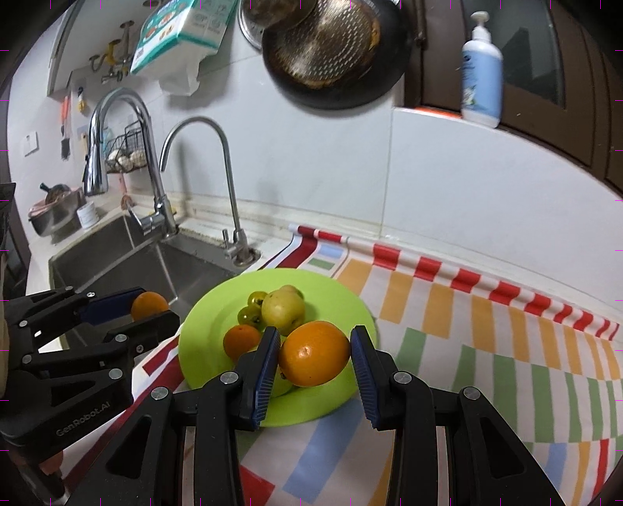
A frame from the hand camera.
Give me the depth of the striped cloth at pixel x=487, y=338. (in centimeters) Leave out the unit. 24.9
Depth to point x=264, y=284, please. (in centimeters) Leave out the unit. 32.4
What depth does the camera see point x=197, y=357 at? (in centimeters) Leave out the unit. 21.8
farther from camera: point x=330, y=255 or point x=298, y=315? point x=330, y=255
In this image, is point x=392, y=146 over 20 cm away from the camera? yes
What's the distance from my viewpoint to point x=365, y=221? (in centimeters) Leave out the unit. 38.0
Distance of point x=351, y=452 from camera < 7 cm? no
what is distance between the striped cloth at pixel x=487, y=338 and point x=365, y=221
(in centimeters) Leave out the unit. 25.9
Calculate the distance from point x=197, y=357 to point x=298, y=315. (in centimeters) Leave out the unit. 11.9
